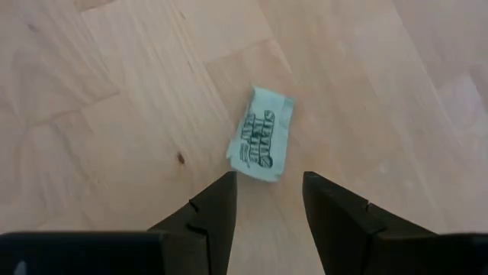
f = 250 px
Q: Work out how long the pale green packet at 256,151 is. In millimetres, please. No need to be exact.
A: 50 millimetres
Q: Tell me how far into the scene the pale green packet at 256,151 sits, measured from the camera. In millimetres, please. No need to be exact.
A: 140 millimetres
Q: Looking at the picture, what's the actual width of the pale green packet at 256,151 (millimetres)? No need to be exact.
A: 30 millimetres
